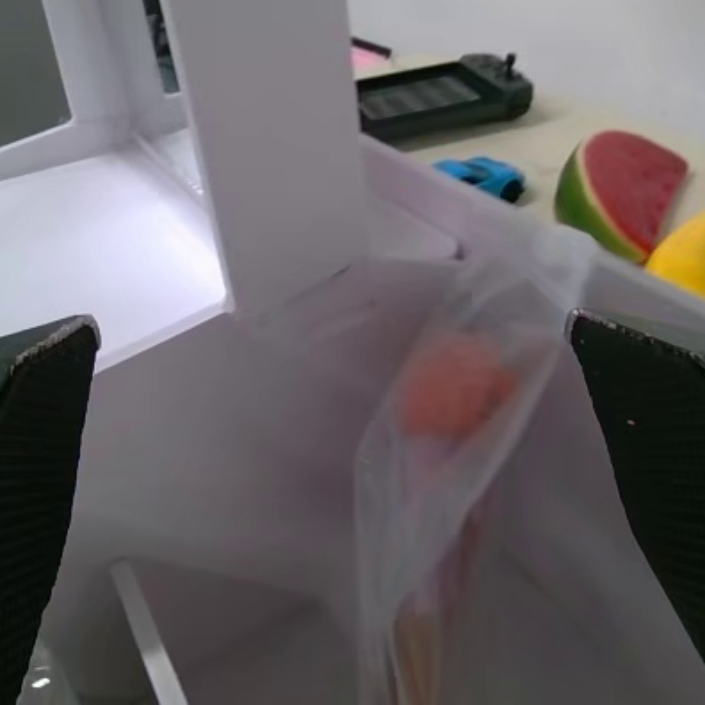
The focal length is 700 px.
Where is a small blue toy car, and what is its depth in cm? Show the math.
Pixel: (508, 175)
Edges: (456, 160), (523, 190)
Size in the image = √((523 − 456)² + (190 − 160)²) = 73 px
Physical size ≈ 5.1 cm
Distance = focal length × physical size ÷ size in the image = 700 × 5.1 ÷ 73 = 48.9 cm
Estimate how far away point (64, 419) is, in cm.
8.6
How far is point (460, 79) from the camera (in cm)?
67.8
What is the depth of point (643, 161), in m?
0.483
